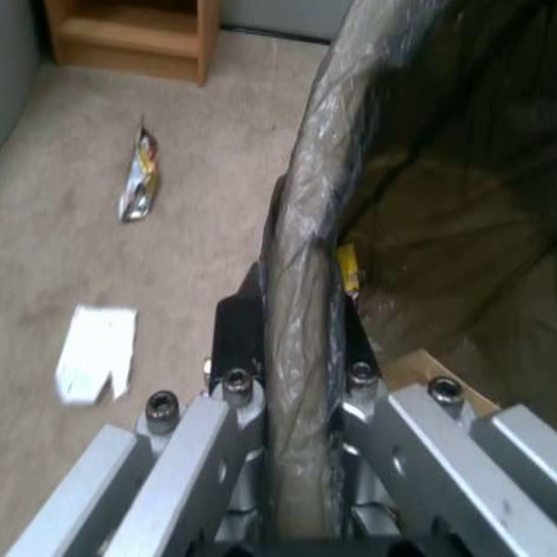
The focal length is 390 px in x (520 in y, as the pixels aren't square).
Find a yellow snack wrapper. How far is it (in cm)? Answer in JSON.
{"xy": [139, 180], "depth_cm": 77.1}
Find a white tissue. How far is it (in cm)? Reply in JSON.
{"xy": [97, 363], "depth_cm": 56.8}
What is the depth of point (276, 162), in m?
0.897
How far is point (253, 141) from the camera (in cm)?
93.5
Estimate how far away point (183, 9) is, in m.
1.193
